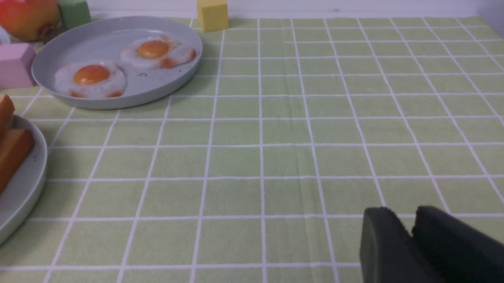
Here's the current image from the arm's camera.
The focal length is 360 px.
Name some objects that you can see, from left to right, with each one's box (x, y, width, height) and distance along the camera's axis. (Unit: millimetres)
1. pink block: [0, 43, 36, 45], 371 mm
2. gray plate: [0, 116, 48, 128], 283 mm
3. gray plate: [32, 17, 171, 92], 465 mm
4. fried egg: [55, 60, 72, 39], 390 mm
5. fried egg: [120, 35, 76, 37], 432 mm

